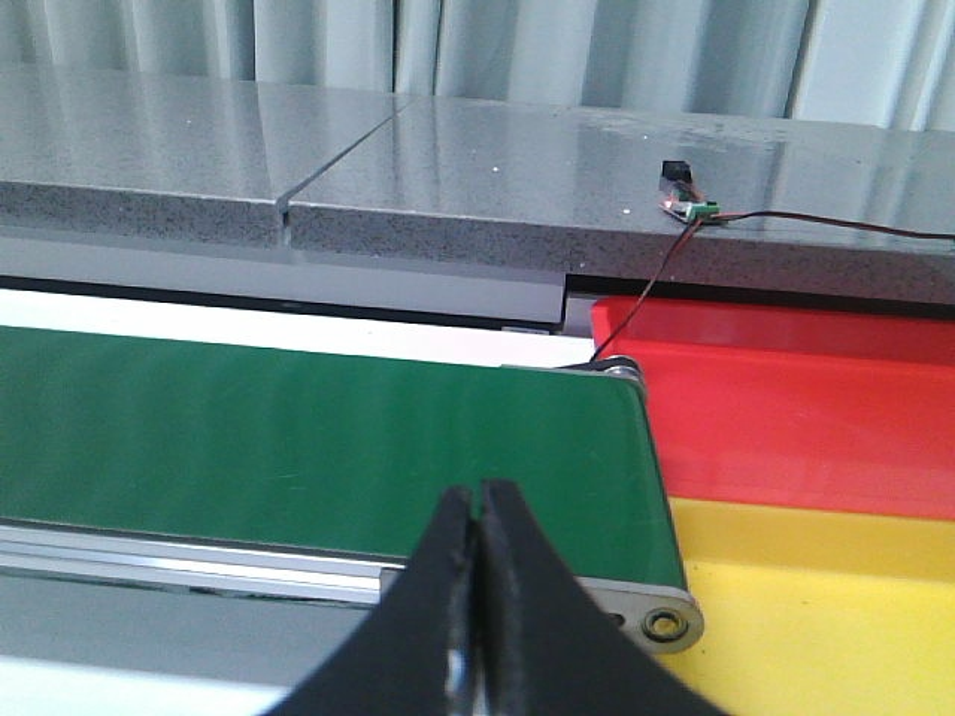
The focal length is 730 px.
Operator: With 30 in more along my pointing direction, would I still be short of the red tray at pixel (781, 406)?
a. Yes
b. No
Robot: b.
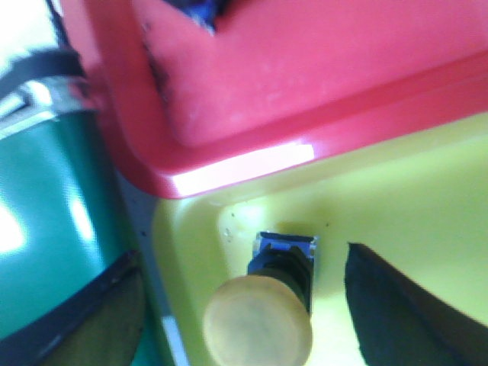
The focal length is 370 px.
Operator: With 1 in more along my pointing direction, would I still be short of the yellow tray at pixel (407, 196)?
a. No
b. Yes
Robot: b.
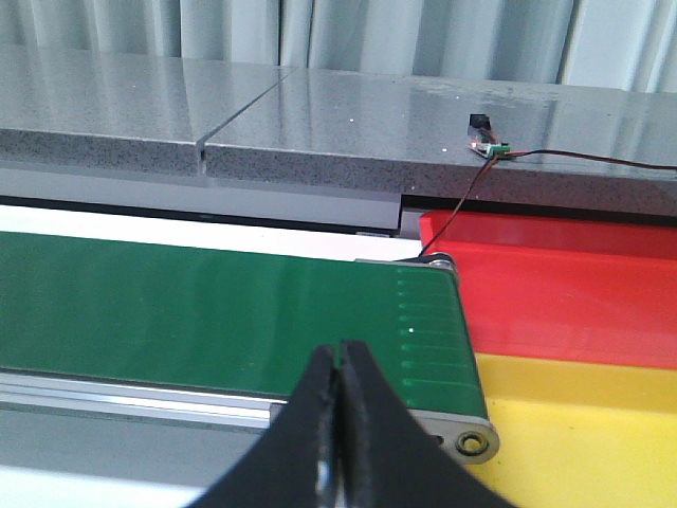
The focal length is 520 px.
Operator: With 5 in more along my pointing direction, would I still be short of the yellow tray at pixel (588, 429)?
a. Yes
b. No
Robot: a.
